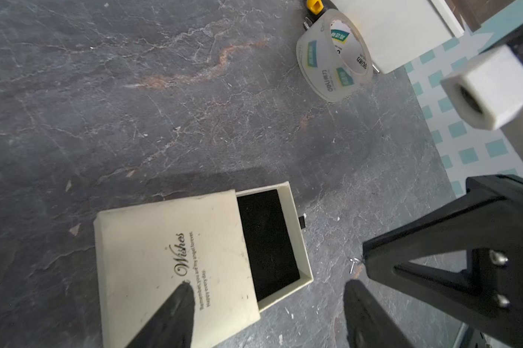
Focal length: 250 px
Approach-axis distance from fingertips to the box near (223, 241), please.
About 0.056 meters

how far left or right do the fingers have to go to be in line with the box near (223, 241)
Left by 0.027 meters

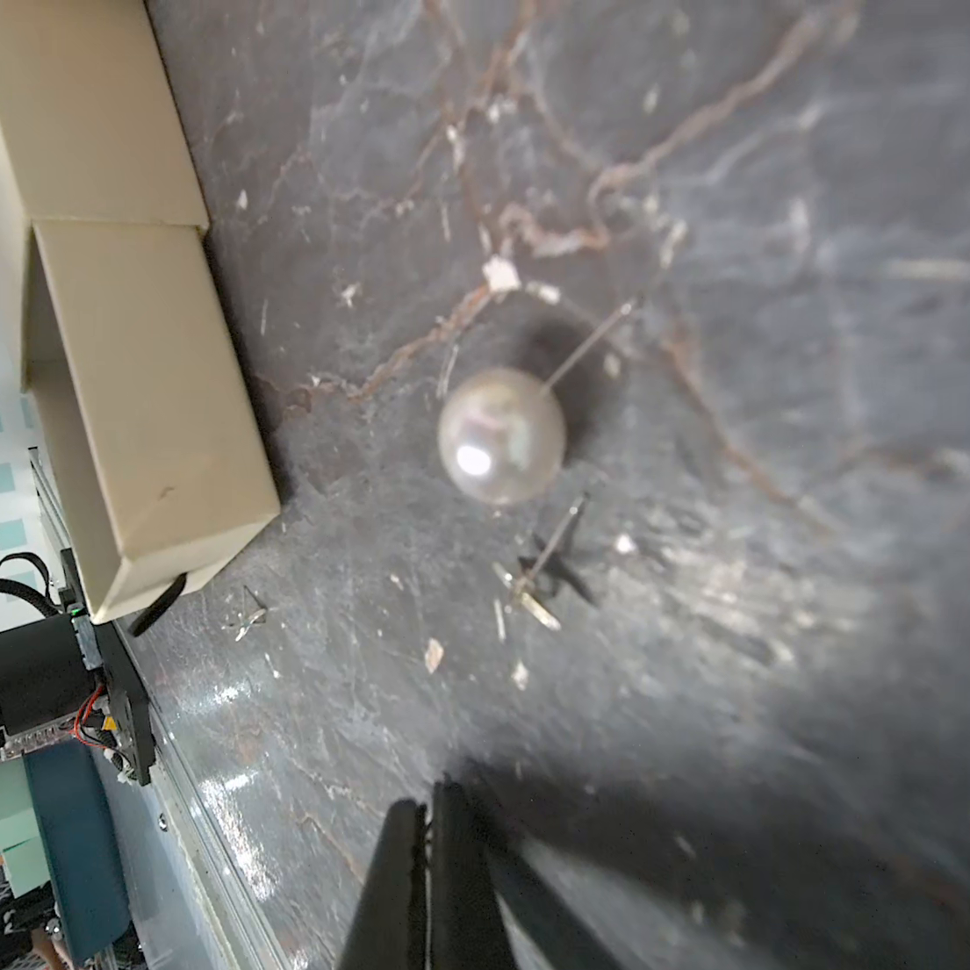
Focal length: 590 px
Approach-axis distance from fingertips to the beige box near (61, 111), please.
About 0.075 meters

how far left or right do the fingers have to go to be in line with the beige box near (61, 111)
Left by 0.073 meters

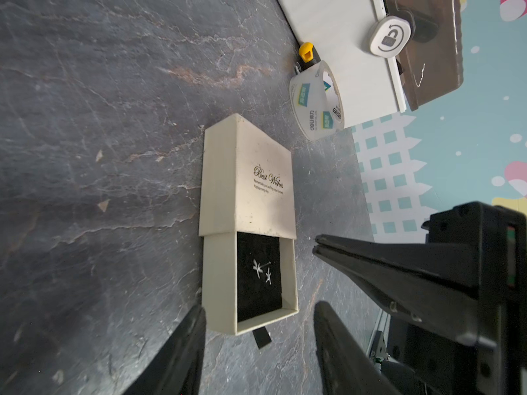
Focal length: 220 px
Approach-axis distance from fingertips to the tape roll near (314, 92), please.
About 0.276 meters

how far left or right do the fingers have to go to be in line with the tape roll near (314, 92)
Right by 0.079 meters

